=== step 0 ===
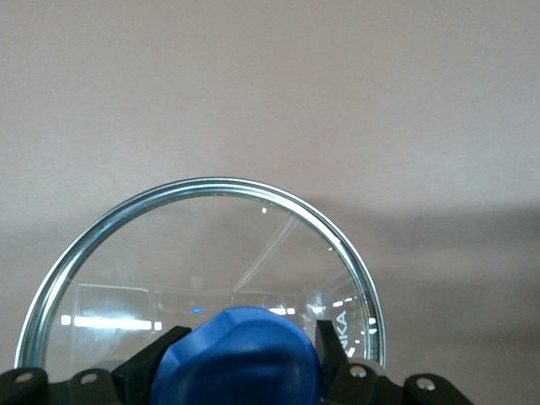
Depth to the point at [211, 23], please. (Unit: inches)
11.8
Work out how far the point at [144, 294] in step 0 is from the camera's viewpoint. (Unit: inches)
11.0
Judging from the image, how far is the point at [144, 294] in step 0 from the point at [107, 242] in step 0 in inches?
1.9
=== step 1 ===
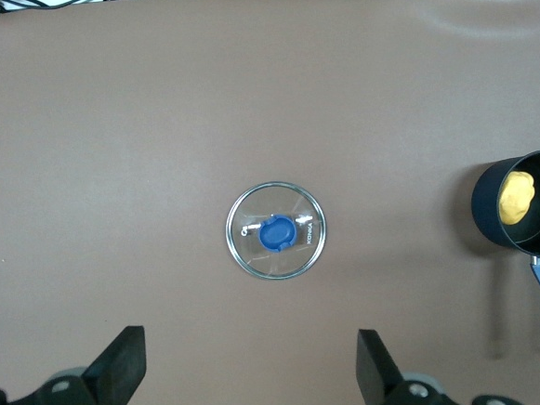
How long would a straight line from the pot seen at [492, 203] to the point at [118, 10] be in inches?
27.9
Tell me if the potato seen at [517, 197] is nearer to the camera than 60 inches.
yes
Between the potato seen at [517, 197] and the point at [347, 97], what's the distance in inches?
13.2
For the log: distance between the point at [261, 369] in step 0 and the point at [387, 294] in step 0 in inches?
8.1
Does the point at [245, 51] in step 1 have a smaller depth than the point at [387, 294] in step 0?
no
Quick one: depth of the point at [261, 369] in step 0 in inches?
4.8
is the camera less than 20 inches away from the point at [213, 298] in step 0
yes
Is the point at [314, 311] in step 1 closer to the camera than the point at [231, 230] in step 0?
no
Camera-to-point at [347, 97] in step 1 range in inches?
25.0
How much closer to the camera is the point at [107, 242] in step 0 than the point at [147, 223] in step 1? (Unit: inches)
14.0
